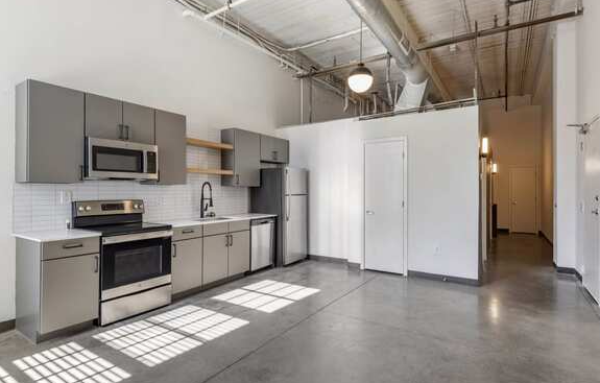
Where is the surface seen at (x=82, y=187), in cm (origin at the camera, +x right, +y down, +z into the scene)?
(-238, -5, 361)

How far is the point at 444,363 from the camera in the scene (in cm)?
264

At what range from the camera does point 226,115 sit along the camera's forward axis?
5472 millimetres

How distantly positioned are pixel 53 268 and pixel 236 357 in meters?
1.76

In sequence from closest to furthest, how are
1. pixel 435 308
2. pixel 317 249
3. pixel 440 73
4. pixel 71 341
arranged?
pixel 71 341 < pixel 435 308 < pixel 317 249 < pixel 440 73

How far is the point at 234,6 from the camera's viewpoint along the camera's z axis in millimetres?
4550

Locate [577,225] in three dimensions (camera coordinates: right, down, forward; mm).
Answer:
(4150, 514, 5197)

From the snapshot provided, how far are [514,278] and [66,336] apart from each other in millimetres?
5826

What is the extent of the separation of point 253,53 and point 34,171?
13.4ft

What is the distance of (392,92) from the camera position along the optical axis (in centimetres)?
925

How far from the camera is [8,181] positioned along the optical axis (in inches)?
122

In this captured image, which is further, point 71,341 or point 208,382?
point 71,341

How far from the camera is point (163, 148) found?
4.10m

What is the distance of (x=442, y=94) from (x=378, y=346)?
688 centimetres

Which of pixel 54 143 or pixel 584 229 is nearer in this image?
pixel 54 143

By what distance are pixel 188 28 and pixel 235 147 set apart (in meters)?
1.82

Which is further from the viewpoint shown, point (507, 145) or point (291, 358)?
point (507, 145)

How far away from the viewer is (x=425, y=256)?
5.13 m

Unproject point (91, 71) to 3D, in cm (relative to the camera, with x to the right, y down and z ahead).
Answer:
(-233, -134, 368)

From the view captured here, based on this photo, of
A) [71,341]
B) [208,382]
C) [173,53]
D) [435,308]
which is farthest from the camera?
[173,53]

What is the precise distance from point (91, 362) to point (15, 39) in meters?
3.04

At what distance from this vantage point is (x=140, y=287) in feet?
11.6

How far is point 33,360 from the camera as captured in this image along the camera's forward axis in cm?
259
